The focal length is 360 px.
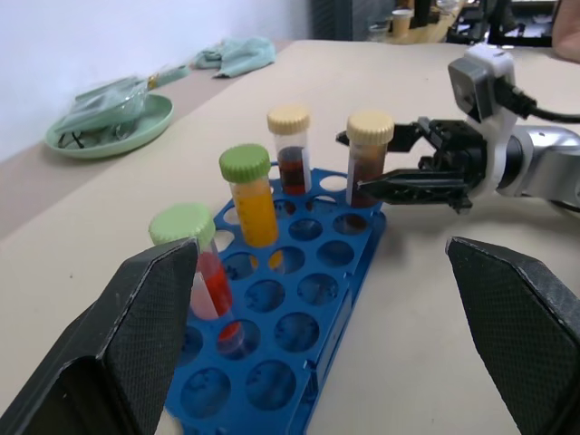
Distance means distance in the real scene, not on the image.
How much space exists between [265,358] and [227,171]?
117mm

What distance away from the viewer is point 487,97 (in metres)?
0.24

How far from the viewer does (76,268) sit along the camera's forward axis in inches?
13.38

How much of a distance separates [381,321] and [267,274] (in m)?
0.09

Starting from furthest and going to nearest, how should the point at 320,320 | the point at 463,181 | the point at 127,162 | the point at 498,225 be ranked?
the point at 127,162
the point at 498,225
the point at 463,181
the point at 320,320

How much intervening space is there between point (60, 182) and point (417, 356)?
19.04 inches

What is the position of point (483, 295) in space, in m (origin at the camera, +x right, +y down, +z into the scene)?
(0.046, 0.018, 0.083)

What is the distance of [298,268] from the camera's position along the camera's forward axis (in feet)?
0.86

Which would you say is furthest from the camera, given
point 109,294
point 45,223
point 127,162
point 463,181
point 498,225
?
point 127,162

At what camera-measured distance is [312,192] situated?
0.32 metres

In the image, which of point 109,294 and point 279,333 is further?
point 279,333

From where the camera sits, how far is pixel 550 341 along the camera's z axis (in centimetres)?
6.2

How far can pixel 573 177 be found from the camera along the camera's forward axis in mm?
276

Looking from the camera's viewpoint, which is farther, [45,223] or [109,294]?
[45,223]

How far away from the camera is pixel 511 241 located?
305 mm

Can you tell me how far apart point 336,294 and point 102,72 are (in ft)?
2.13

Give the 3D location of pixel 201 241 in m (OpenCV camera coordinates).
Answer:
(-0.046, 0.012, 0.190)

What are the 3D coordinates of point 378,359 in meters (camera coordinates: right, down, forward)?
(0.060, 0.094, 0.238)

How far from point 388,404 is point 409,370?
2.7 centimetres

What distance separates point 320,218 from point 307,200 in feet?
0.09

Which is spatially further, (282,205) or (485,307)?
(282,205)

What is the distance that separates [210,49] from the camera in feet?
2.67

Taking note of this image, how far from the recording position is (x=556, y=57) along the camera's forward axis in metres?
0.65
